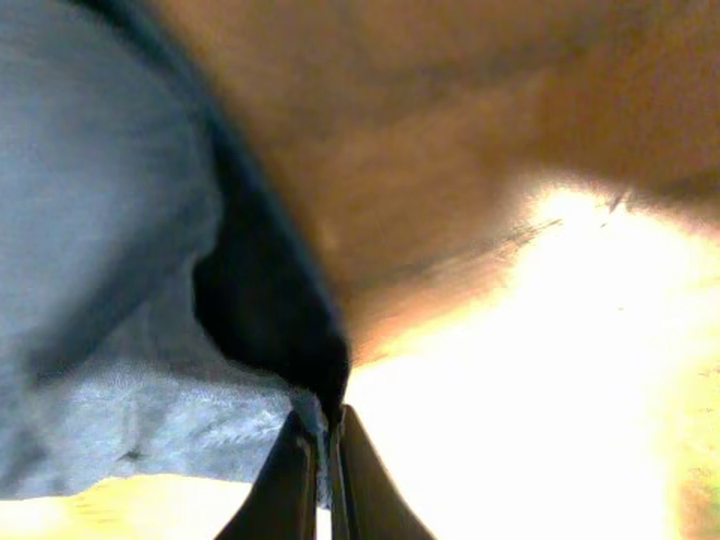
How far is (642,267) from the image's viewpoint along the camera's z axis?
0.231 feet

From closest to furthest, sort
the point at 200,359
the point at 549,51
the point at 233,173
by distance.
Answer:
the point at 549,51 → the point at 233,173 → the point at 200,359

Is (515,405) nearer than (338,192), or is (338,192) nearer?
(338,192)

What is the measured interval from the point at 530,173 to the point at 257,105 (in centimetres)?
3.9

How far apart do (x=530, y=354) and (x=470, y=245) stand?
0.082 feet

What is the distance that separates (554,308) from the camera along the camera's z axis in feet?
0.259

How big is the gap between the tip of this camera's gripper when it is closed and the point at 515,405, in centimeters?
3.8

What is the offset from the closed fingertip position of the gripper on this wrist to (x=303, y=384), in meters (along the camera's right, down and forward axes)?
(-0.005, -0.009, 0.013)

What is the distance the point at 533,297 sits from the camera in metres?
0.079

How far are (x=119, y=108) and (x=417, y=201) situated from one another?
49 mm

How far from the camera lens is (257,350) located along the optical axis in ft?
0.344

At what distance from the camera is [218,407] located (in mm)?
120

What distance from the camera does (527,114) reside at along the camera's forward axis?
0.201 feet

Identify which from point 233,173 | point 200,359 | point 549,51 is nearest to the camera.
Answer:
point 549,51

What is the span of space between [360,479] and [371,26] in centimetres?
5.8

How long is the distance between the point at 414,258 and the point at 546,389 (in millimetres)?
36

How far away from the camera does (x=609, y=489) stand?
0.105 m

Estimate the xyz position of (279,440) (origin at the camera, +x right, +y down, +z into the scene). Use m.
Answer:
(-0.013, 0.027, 0.077)

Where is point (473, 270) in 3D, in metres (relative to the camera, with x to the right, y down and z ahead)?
(0.018, 0.000, 0.078)

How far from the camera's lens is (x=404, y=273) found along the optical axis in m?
0.082

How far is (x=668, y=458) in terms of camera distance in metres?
0.094

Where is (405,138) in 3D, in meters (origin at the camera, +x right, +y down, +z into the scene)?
(0.006, -0.018, 0.067)

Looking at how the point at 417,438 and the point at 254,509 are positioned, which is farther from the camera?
the point at 417,438

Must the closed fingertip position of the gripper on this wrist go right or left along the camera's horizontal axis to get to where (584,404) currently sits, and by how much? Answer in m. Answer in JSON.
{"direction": "right", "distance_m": 0.048}

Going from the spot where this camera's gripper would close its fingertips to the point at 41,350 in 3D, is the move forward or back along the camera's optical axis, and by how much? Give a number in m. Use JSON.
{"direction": "forward", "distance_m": 0.031}

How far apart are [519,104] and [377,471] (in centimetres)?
5.1

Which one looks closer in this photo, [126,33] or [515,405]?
[126,33]
